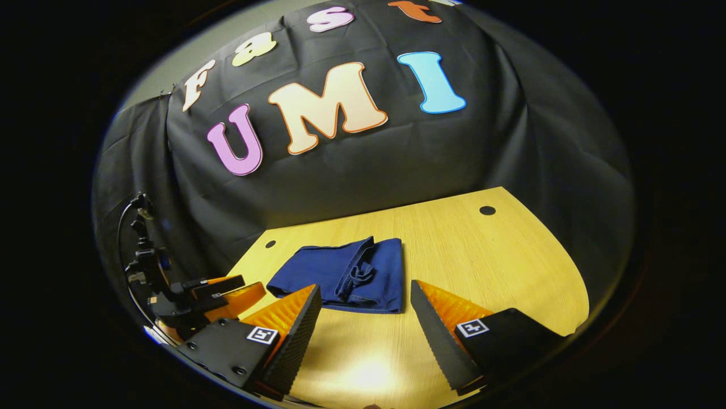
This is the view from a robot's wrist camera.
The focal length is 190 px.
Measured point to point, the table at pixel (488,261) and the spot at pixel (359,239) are 15.9 in apart.
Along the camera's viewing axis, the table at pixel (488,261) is 13.9 in out.
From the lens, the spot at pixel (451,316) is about 3.3 in away.
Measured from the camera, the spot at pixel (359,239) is 23.7 in away.
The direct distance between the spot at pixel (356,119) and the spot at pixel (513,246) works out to 25.2 in.
